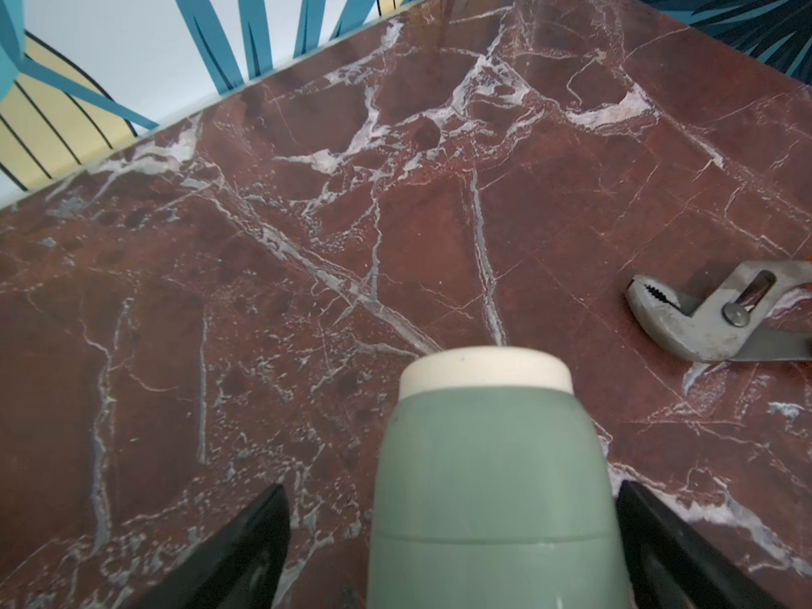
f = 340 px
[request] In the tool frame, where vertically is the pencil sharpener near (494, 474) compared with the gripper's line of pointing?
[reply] 3 cm up
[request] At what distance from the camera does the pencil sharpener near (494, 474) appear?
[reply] Roughly 7 cm
